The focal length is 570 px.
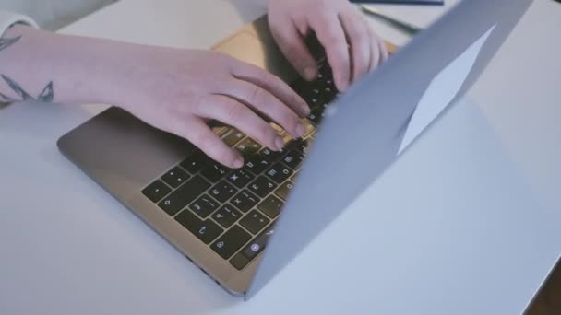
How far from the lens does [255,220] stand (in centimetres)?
47

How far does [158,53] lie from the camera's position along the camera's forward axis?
1.86 feet

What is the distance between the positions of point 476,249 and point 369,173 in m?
0.12

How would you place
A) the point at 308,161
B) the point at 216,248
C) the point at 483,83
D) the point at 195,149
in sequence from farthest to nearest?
the point at 483,83 → the point at 195,149 → the point at 216,248 → the point at 308,161

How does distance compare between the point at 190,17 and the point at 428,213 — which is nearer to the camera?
the point at 428,213

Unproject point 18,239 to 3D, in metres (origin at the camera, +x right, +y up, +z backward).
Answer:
(-0.21, -0.07, -0.46)

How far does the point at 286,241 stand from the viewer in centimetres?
39

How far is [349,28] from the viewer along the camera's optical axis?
0.63 m

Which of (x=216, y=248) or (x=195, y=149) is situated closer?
(x=216, y=248)

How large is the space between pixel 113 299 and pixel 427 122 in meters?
0.31

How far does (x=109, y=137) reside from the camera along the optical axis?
1.77 feet

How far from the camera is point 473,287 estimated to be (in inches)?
18.5

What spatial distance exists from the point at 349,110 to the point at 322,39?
0.36m

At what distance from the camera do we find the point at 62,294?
0.43 m

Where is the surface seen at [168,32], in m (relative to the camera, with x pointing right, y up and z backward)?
(-0.13, 0.15, -0.68)

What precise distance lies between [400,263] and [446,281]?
0.04 meters

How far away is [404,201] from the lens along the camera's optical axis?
1.73 ft

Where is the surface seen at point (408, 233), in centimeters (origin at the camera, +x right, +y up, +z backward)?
(11, -7, -50)

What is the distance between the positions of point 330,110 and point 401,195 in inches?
11.4

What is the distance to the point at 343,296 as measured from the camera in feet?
1.48

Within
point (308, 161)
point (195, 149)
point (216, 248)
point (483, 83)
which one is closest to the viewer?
point (308, 161)

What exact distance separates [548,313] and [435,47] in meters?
1.01

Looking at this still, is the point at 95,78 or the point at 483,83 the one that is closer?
the point at 95,78
